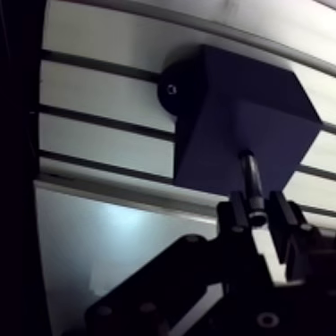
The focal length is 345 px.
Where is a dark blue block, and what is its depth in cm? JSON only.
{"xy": [240, 125], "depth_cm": 19.7}
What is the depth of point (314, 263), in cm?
10.6
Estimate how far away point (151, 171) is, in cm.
31.3
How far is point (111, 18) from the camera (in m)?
0.22
